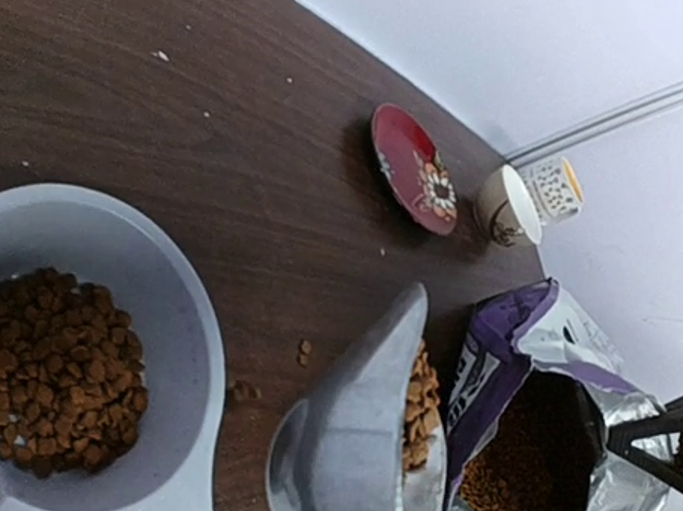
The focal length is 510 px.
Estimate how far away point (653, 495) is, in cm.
30.3
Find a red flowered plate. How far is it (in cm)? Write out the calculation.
Position in the image: (411, 164)
Endpoints: (382, 105), (446, 233)
Size in the image = √((446 - 382)² + (233 - 105)²) = 143 px
True size ≈ 15.5 cm
Depth = focal length · true size / size in the image = 510 · 15.5 / 143 = 55.3 cm
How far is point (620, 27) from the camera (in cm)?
63.6
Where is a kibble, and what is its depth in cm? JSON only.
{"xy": [60, 377], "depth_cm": 17.1}
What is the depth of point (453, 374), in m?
0.50
